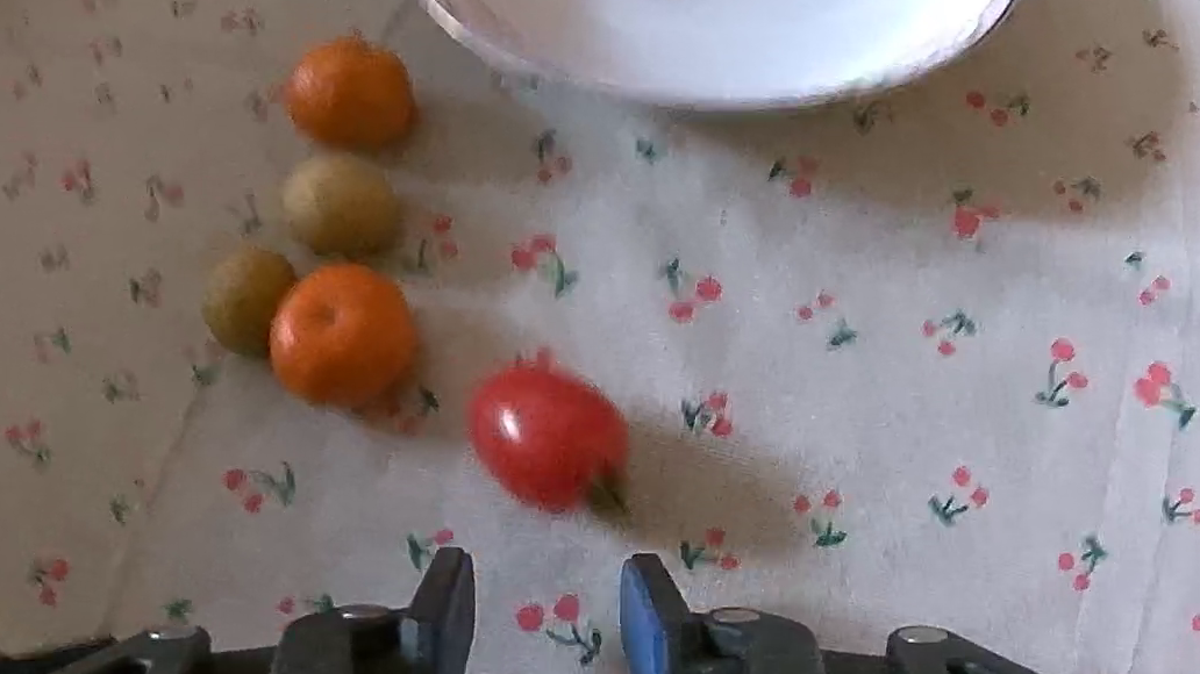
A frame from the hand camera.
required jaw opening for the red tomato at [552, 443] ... 1.3in
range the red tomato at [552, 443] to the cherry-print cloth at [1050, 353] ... 4.9in
